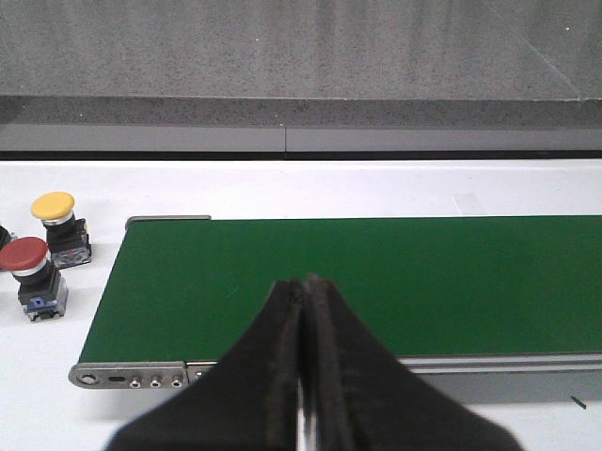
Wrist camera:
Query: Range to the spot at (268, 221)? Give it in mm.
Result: 441 mm
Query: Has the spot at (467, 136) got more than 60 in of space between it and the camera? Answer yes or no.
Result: No
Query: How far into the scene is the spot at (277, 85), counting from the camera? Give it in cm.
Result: 59.8 cm
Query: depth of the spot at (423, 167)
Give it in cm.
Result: 63.5 cm
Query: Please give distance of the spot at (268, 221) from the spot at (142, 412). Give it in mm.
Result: 191 mm
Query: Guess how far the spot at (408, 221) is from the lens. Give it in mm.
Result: 446 mm
